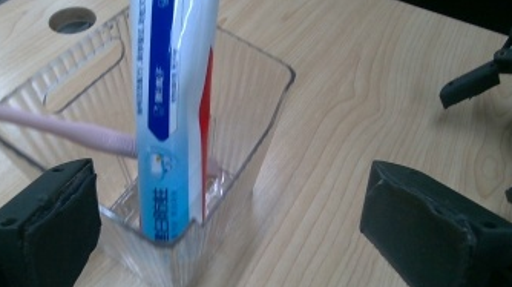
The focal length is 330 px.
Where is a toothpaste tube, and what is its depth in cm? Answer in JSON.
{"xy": [172, 22], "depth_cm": 14.4}
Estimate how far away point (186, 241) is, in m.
0.131
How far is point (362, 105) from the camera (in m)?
0.298
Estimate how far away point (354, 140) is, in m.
0.276
